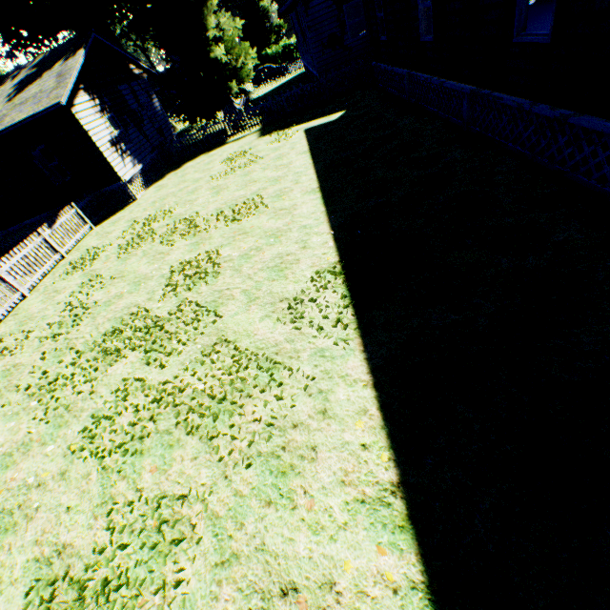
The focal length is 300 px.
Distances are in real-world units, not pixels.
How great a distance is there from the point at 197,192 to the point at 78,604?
12825 millimetres

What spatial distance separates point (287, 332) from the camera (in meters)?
5.06

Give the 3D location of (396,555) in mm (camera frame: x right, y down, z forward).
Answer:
(787, 2163, 2637)

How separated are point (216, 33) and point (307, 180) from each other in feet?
50.2

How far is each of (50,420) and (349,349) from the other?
5.45 meters

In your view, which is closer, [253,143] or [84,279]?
[84,279]

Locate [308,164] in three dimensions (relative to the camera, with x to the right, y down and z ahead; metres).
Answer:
(0.12, -4.97, 10.79)

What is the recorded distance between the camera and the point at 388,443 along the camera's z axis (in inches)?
130

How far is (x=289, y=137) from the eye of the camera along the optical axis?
14469 millimetres

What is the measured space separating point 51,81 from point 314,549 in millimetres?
19038

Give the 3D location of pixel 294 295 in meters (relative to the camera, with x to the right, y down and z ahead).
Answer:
(-0.19, -0.17, 5.68)

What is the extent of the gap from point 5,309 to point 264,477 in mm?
11256

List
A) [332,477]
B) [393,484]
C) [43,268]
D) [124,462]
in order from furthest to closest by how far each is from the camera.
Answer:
[43,268] > [124,462] > [332,477] > [393,484]

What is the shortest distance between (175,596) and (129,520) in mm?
1145

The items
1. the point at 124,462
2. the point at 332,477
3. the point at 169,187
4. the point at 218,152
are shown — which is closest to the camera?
the point at 332,477

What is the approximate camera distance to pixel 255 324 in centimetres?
546

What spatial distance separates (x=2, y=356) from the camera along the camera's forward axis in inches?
312

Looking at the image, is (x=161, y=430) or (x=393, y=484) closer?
(x=393, y=484)

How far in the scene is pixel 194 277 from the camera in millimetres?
7418

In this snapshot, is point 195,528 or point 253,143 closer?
point 195,528

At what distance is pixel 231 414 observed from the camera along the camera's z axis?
4.21m

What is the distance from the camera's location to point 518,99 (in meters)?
5.99

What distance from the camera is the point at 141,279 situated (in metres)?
8.48
